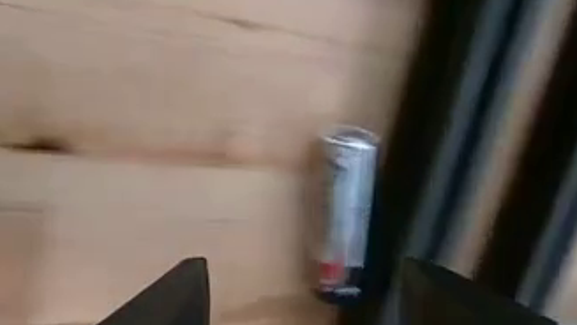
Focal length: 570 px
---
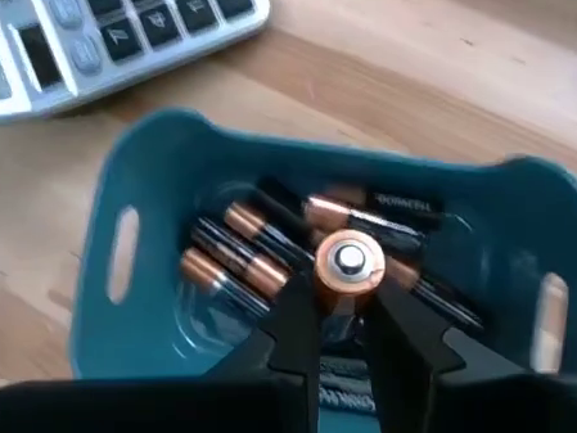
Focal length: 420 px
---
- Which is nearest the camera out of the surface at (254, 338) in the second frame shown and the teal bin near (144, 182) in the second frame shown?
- Pretty sure it's the surface at (254, 338) in the second frame shown.
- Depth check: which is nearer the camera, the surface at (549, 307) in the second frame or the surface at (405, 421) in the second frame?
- The surface at (405, 421) in the second frame is closest.
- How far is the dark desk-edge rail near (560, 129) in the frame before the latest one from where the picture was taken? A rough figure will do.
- The depth is 8 in.
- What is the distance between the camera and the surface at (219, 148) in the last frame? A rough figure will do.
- Roughly 6 in from the viewpoint.
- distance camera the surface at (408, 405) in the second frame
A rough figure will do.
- Estimated at 3 in.
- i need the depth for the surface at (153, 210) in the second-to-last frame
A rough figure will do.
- Looks like 6 in.
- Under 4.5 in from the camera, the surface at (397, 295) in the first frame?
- no
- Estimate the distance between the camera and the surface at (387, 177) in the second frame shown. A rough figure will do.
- Maybe 6 in.
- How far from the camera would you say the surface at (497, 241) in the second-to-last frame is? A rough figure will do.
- It's about 8 in away.
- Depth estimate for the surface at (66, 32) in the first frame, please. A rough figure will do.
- It's roughly 5 in from the lens.
